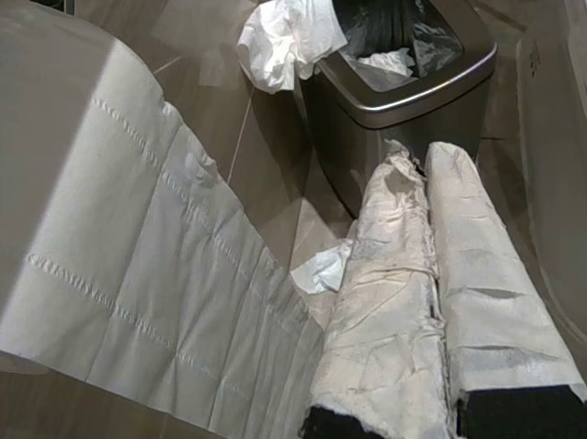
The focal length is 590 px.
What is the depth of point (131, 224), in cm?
20.8
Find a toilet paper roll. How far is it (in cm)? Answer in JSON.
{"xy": [49, 243], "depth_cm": 17.0}
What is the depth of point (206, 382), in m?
0.284
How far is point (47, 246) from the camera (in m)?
0.169
